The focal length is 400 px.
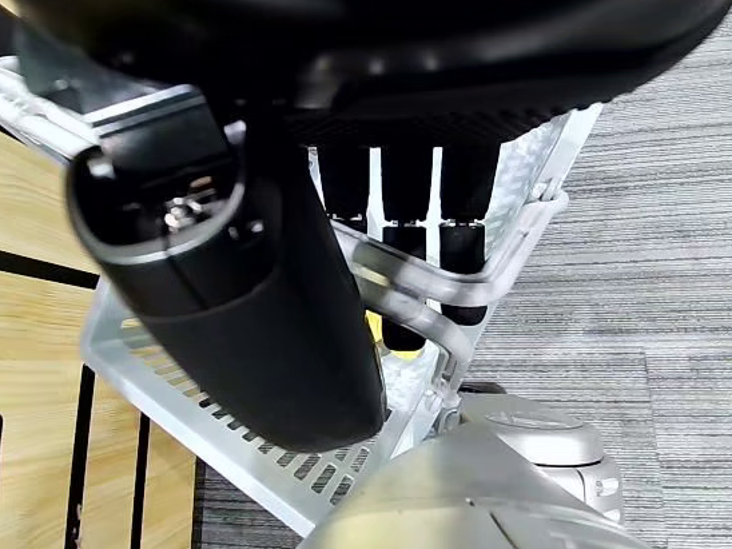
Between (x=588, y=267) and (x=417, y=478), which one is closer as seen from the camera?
(x=417, y=478)

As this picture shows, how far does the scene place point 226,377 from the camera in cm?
7.0

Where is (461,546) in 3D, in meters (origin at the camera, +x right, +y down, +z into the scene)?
(0.025, 0.072, 0.107)

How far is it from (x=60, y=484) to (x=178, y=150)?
474 mm

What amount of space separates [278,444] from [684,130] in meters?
0.785

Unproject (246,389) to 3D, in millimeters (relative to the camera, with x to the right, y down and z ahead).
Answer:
(-21, 21, 73)

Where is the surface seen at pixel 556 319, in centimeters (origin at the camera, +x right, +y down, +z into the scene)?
(29.1, 6.9, 60.7)

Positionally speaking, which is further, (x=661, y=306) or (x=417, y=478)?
(x=661, y=306)

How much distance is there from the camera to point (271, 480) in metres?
0.278

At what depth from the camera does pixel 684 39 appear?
0.173 feet

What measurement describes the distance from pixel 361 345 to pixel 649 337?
651mm

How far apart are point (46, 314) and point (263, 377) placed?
16.48 inches

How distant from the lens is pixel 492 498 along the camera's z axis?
0.136 metres

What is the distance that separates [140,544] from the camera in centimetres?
47.7

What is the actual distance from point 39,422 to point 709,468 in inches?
30.91

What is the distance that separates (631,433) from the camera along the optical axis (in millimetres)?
558

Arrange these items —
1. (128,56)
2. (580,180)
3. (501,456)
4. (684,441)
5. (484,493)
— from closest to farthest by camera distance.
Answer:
1. (128,56)
2. (484,493)
3. (501,456)
4. (684,441)
5. (580,180)

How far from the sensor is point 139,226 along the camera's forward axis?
0.185ft

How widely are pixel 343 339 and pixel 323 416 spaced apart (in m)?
0.021

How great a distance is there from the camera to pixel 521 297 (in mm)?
624

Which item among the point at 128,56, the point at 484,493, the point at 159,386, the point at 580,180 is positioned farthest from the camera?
the point at 580,180

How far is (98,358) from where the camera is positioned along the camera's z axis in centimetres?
31.9
